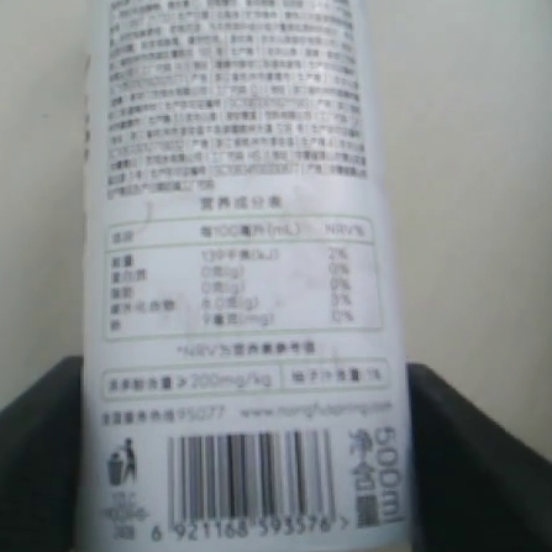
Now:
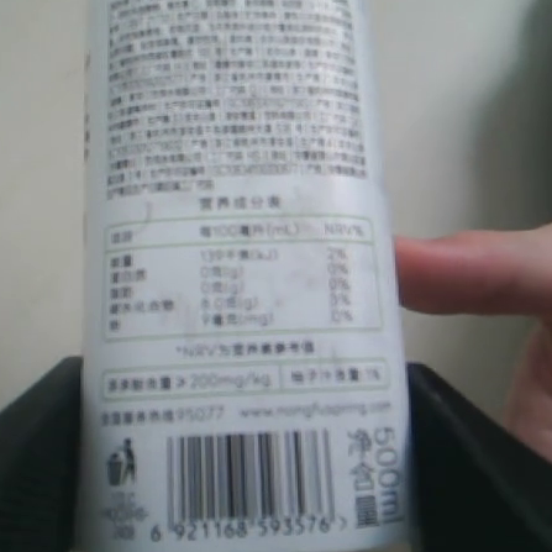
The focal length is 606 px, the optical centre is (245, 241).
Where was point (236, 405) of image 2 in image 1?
moved
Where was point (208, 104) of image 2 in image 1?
moved
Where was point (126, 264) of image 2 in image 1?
moved
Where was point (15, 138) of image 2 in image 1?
out of view
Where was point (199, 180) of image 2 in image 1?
moved
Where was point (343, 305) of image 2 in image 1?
moved
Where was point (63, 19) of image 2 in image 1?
out of view
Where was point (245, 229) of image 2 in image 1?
moved
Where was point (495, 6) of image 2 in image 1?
out of view
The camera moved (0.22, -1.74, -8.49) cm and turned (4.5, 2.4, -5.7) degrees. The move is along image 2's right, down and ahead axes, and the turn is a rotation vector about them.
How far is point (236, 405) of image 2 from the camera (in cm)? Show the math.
Match in image 1: it moved, so can't triangulate
Depth by eye ~ 9.7 cm
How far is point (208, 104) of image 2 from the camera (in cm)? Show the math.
Match in image 1: it moved, so can't triangulate
Depth by eye ~ 11.0 cm
